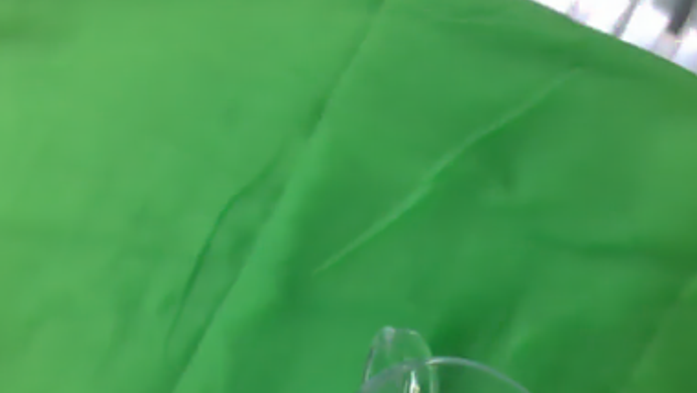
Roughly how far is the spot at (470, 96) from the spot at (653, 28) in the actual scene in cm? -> 8.5 cm
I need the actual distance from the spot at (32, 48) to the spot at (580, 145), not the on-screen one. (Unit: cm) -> 26.4 cm
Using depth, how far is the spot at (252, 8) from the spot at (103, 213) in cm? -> 12.2 cm
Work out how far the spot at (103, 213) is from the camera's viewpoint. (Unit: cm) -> 40.3 cm
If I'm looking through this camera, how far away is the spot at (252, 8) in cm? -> 39.2 cm
